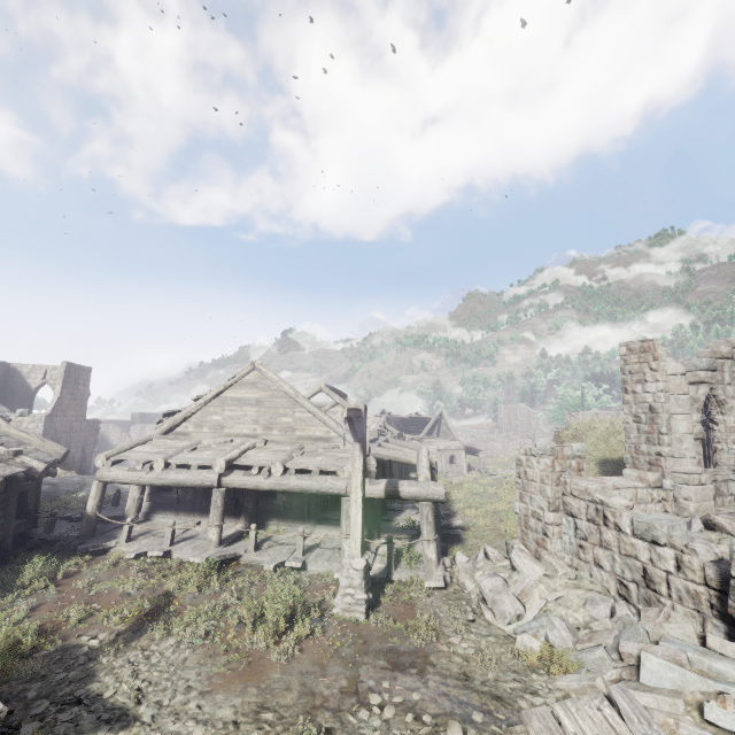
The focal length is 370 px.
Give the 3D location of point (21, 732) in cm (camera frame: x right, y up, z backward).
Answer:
(-488, -514, -518)

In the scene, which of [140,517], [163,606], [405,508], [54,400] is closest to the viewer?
[163,606]

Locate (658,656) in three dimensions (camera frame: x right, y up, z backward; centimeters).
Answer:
(471, -468, -595)

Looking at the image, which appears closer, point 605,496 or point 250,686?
point 250,686

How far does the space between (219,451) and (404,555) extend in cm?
725

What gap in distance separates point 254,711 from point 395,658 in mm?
2641

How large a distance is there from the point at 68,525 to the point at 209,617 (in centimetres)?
956

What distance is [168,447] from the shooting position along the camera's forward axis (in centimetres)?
1369

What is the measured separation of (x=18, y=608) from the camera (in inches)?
326

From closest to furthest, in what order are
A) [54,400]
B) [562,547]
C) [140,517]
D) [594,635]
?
[594,635] → [562,547] → [140,517] → [54,400]

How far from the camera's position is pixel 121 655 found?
271 inches

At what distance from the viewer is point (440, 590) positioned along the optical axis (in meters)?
9.75

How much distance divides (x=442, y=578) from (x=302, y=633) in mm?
4041

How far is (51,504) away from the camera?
17.0 meters

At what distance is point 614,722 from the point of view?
448 centimetres

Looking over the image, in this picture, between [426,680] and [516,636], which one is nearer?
[426,680]

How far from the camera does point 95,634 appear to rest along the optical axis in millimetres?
7453

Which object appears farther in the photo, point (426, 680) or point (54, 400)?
point (54, 400)

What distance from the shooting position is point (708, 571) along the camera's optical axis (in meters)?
6.58

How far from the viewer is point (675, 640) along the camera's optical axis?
625 centimetres

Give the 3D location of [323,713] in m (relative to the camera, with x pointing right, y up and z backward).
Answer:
(-0.68, -5.33, -5.65)

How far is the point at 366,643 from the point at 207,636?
3267 mm

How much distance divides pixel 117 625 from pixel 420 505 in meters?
7.66
